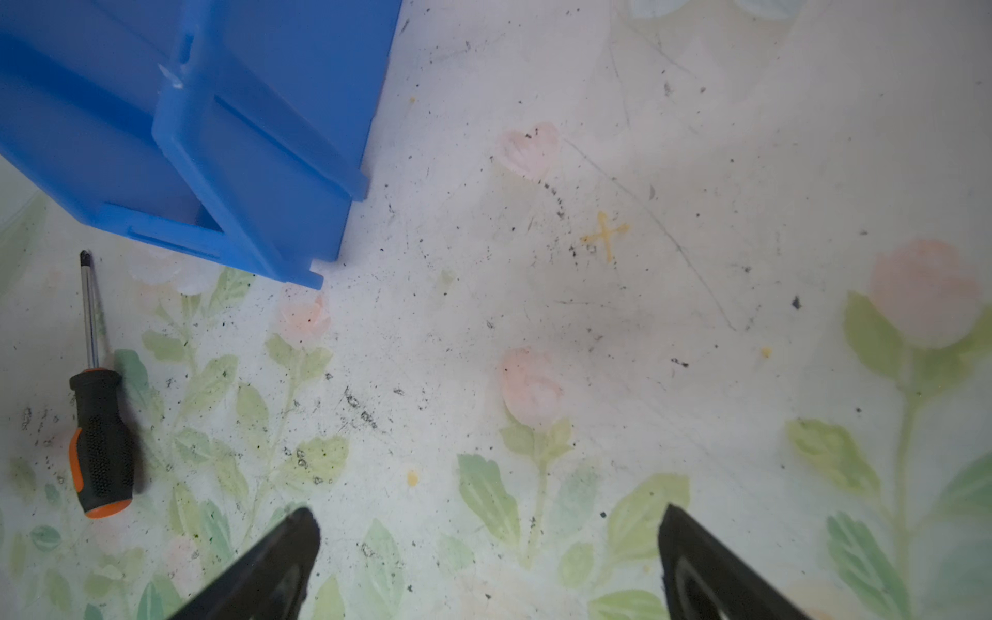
> Should the end effector go left or right so it's aligned with the screwdriver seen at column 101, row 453?
The lateral correction needed for the screwdriver is to the left.
> Compute the depth of the screwdriver in camera coordinates.
By my estimate, the screwdriver is 0.247 m from the camera.
